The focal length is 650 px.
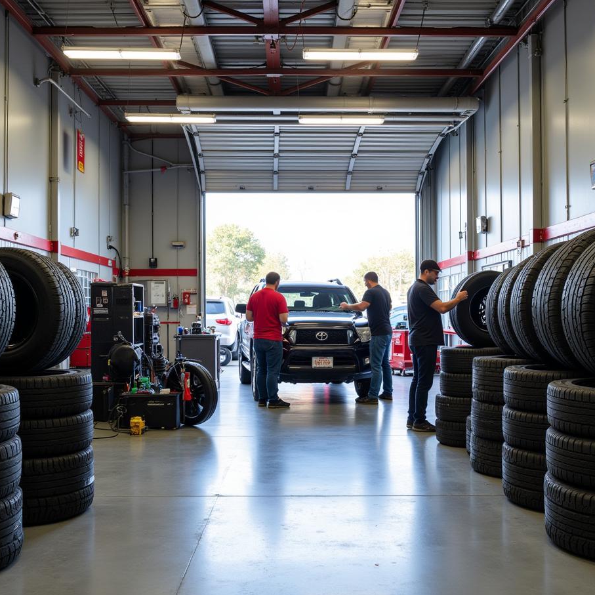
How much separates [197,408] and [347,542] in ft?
13.1

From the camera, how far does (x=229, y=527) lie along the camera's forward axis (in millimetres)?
3572

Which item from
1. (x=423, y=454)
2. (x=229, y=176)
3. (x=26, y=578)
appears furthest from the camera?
(x=229, y=176)

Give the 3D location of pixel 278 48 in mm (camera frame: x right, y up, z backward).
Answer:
(-319, 4176, -10898)

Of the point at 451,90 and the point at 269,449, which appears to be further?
the point at 451,90

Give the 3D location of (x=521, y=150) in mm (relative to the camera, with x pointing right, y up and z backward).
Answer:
(3593, 2354, -10445)

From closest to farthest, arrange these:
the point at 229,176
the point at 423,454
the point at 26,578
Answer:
the point at 26,578 → the point at 423,454 → the point at 229,176

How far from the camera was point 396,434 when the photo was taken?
252 inches

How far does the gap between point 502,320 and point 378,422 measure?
2.69m

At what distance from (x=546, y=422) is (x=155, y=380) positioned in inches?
191

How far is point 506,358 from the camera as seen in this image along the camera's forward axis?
481 centimetres

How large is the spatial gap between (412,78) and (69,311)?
1068 centimetres

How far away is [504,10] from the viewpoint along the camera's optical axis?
9.95 metres

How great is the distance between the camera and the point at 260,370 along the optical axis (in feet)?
28.0

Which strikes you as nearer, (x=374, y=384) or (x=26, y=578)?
(x=26, y=578)

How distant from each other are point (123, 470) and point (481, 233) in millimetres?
9582

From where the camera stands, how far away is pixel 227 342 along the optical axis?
56.0 ft

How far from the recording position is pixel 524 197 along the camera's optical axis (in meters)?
10.3

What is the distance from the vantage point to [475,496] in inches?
164

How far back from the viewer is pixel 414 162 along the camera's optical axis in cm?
1584

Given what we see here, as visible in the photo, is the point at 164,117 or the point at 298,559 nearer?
the point at 298,559

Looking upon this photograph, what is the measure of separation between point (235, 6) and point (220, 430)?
6537mm

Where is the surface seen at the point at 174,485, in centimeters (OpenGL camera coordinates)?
(-84, -129, -448)
